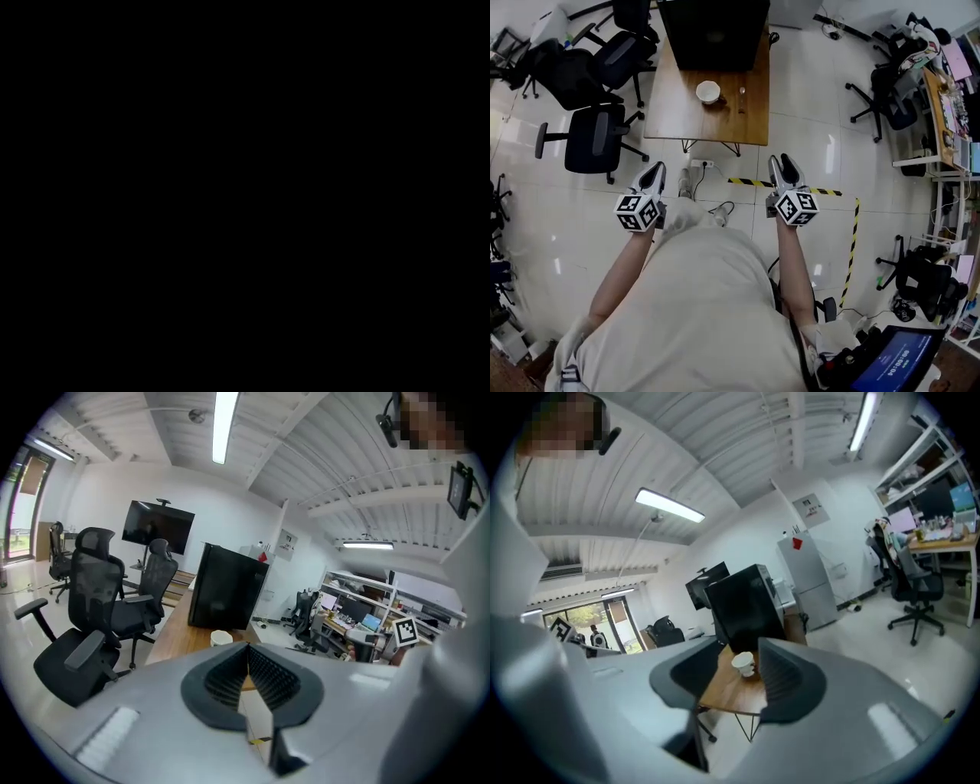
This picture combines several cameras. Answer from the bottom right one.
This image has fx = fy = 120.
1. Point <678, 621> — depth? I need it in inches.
136.9 inches
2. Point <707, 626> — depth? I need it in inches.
118.0 inches
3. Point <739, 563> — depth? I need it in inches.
96.7 inches
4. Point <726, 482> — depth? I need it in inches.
66.1 inches
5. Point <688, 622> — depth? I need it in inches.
129.3 inches
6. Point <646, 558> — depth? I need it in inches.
114.9 inches
